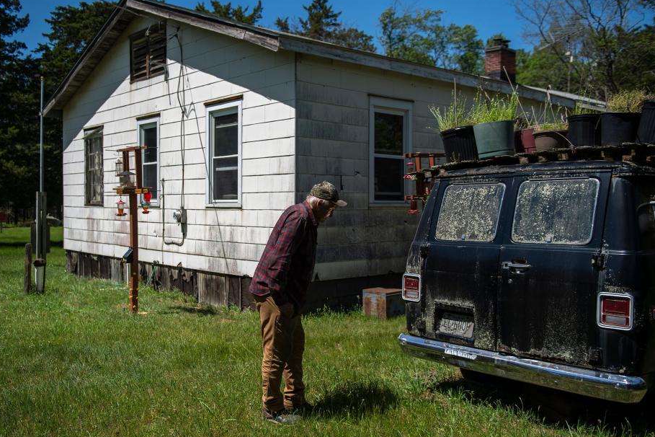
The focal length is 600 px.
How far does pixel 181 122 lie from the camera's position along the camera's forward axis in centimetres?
1125

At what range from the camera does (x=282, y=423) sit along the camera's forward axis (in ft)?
15.6

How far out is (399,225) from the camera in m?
10.5

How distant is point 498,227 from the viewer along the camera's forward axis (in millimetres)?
4786

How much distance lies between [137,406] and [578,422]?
3608mm

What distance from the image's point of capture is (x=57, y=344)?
24.4ft

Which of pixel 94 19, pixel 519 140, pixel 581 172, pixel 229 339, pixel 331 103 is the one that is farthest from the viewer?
pixel 94 19

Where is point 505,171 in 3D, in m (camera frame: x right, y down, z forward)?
(1.45, -0.38, 4.91)

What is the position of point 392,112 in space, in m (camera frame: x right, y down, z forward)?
(1.13, -1.86, 10.53)

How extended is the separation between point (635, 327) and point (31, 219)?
6713 centimetres

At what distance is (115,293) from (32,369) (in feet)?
17.1

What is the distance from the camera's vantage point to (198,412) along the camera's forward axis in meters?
5.06

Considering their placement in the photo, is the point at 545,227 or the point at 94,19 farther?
the point at 94,19

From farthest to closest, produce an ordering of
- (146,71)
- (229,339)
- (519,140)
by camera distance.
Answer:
(146,71), (229,339), (519,140)

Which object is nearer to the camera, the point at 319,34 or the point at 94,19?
the point at 94,19

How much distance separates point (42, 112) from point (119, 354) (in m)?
10.8

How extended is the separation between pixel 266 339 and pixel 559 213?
7.99 feet

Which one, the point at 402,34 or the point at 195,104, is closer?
the point at 195,104

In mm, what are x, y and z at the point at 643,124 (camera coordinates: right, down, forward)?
(2534, -755, 4852)

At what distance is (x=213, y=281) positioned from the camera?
10.6 m

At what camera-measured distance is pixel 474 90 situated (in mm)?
12084

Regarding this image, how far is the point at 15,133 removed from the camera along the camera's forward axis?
25831 millimetres

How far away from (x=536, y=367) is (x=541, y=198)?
126cm
